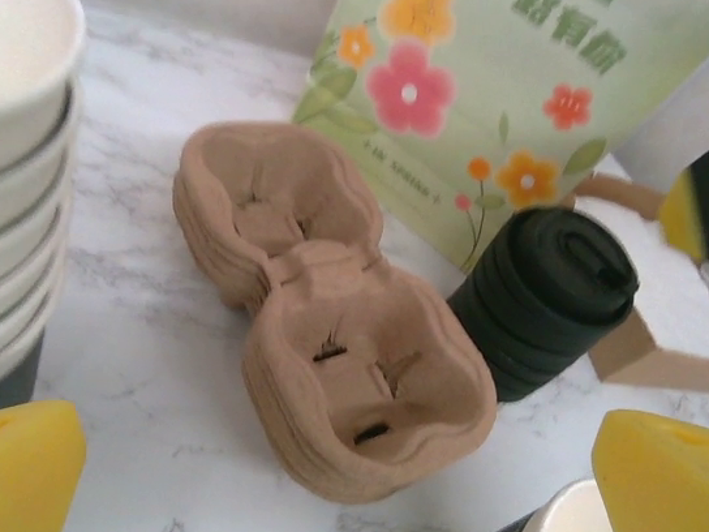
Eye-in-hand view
Query: How far does the camera sit from pixel x=688, y=154?
Result: Roughly 28.4 inches
Query: Work out how far pixel x=606, y=505 is from the camera's viewpoint.
Result: Roughly 3.6 inches
Query: Find the depth of pixel x=387, y=0.
Result: Roughly 13.4 inches
Query: Which has more distance from the camera: pixel x=411, y=368 or pixel x=297, y=159?
Result: Pixel x=297, y=159
Query: Give me the depth of pixel x=540, y=69.
Result: Roughly 12.6 inches
Query: what depth is pixel x=465, y=264 at
Result: Roughly 16.7 inches
Query: how far away is pixel x=297, y=159 from pixel x=387, y=0
Result: Roughly 5.0 inches
